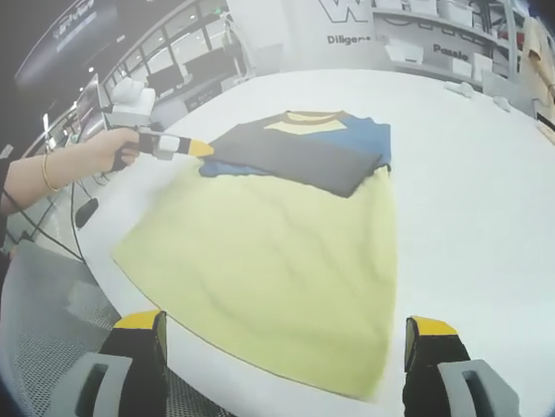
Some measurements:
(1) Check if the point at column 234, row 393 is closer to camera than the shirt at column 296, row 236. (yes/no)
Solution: Yes
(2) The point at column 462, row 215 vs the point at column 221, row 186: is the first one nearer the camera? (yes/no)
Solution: Yes
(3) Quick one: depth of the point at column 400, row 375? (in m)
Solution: I'd estimate 0.092 m.
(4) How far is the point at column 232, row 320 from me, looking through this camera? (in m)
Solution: The camera is 0.154 m from the point at column 232, row 320.
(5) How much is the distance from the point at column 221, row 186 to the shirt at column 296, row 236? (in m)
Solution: Just about 0.145 m.
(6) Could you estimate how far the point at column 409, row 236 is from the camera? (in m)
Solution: Close to 0.171 m.
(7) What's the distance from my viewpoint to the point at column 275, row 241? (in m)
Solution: Estimated at 0.203 m.
